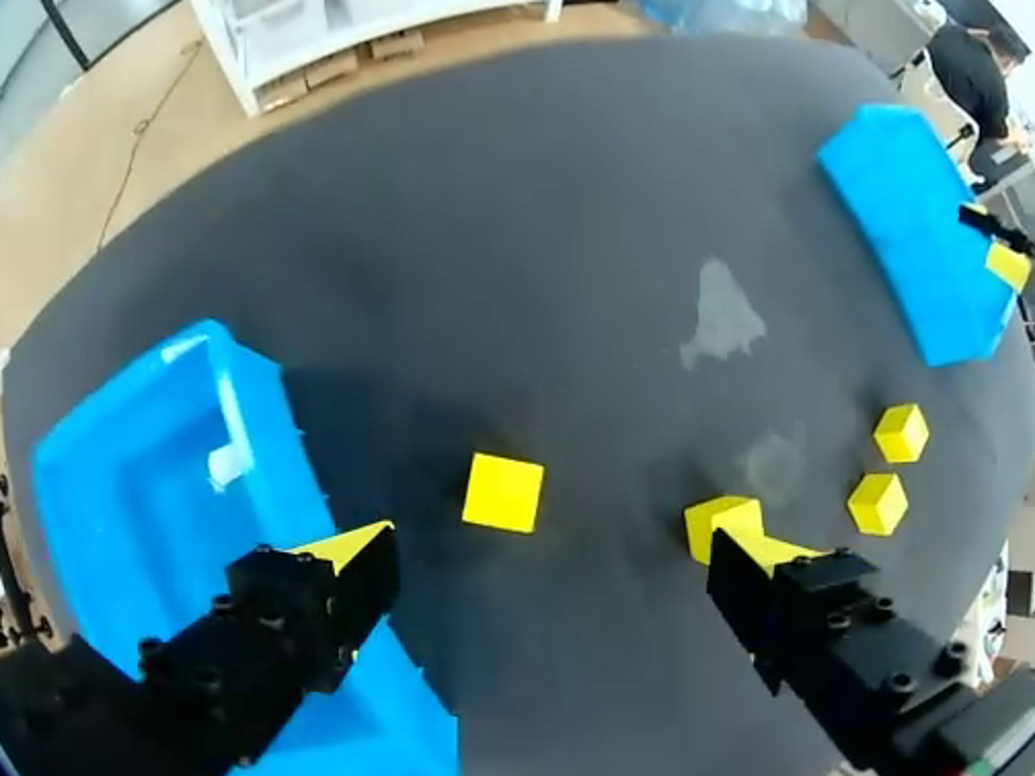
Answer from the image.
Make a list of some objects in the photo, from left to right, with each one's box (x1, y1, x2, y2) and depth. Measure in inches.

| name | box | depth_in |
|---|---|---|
| yellow cube | [290, 521, 394, 575] | 3.5 |
| yellow cube | [462, 454, 544, 534] | 7.1 |
| yellow cube | [684, 497, 764, 565] | 7.6 |
| yellow cube | [848, 474, 908, 536] | 8.4 |
| yellow cube | [875, 402, 930, 464] | 8.9 |

